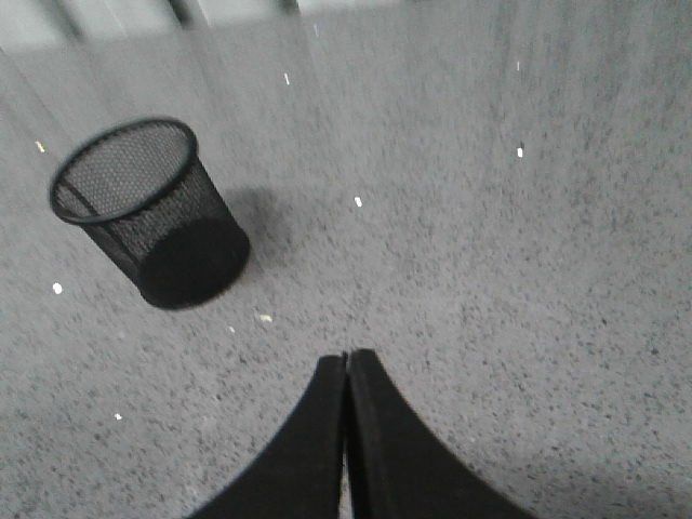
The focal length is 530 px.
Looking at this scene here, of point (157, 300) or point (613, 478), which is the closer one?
point (613, 478)

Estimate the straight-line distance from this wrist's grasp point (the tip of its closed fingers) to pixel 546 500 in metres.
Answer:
0.169

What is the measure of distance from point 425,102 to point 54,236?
0.322 metres

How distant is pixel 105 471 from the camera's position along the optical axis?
293 millimetres

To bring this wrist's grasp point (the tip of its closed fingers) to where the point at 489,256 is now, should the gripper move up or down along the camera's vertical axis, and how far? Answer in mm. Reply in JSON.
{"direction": "up", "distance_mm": 26}

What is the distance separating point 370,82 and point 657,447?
353 mm

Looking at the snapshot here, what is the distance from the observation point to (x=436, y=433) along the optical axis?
26.7 centimetres

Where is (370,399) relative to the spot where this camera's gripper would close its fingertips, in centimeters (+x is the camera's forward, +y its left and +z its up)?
(-2.7, -0.3, 0.6)

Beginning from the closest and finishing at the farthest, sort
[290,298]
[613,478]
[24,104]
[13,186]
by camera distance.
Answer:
1. [613,478]
2. [290,298]
3. [13,186]
4. [24,104]

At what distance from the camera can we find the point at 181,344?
33.6 cm

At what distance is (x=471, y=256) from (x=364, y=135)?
151 mm

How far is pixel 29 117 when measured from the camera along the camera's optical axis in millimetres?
571

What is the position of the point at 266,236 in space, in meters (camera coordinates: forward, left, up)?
(0.380, 0.060, 0.009)

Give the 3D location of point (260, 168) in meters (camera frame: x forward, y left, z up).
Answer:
(0.431, 0.073, 0.065)

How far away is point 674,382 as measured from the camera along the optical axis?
0.846 ft

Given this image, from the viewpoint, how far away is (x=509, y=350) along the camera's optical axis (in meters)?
0.286

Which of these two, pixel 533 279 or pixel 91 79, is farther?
pixel 91 79

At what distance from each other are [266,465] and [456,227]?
0.289 metres

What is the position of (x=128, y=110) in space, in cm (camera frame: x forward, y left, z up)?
(53.6, 22.3, 13.8)

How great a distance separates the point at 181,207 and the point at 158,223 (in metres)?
0.015

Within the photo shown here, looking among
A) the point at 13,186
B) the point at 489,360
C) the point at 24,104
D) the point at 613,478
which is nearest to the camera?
the point at 613,478

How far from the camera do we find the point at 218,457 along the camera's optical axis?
28.4 cm

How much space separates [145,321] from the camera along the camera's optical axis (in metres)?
0.354

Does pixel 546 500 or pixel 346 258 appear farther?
pixel 346 258

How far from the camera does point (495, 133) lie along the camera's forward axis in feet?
1.297

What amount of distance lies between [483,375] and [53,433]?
0.828 feet

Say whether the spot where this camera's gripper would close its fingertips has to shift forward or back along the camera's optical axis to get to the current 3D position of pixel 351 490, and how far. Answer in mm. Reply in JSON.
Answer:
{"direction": "back", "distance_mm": 20}
